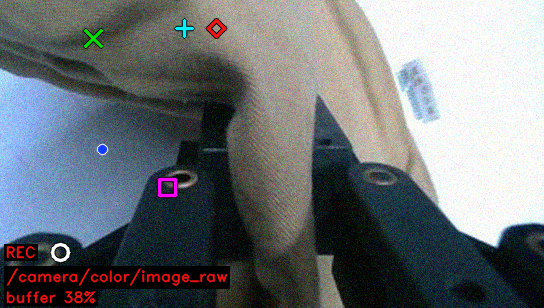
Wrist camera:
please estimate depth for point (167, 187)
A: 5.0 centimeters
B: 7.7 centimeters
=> B
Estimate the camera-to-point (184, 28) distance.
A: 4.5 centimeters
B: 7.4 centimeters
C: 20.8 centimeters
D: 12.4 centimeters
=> B
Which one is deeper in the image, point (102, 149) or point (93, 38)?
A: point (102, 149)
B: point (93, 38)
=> A
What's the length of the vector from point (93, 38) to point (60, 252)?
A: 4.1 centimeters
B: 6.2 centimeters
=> A
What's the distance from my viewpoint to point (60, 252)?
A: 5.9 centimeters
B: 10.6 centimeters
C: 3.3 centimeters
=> A
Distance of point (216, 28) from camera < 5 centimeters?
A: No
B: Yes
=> A
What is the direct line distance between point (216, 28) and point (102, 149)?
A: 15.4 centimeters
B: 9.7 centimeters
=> B
